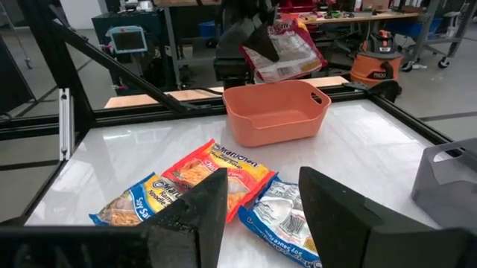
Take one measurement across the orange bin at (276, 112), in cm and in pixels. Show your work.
Physical size ~ 20.1 cm
Edges: (229, 119), (330, 101)
Size in the image = sqrt((330 - 229)**2 + (119 - 101)**2) = 103 px
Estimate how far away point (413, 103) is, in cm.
238.1
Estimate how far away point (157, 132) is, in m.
0.54
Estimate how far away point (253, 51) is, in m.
0.43
